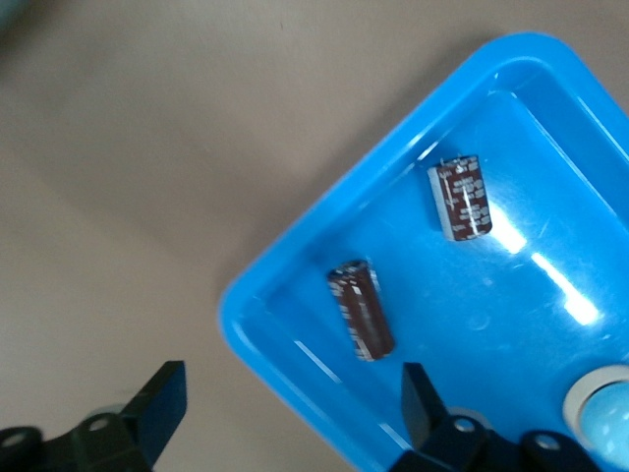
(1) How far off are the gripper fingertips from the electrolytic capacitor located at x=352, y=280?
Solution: The separation between the fingertips and the electrolytic capacitor located at x=352, y=280 measures 8.7 centimeters.
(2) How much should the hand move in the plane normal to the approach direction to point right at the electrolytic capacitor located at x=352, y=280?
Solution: To line the gripper up with the electrolytic capacitor located at x=352, y=280 in its own frame, it should move 3.2 centimeters to the right and 3.1 centimeters up.
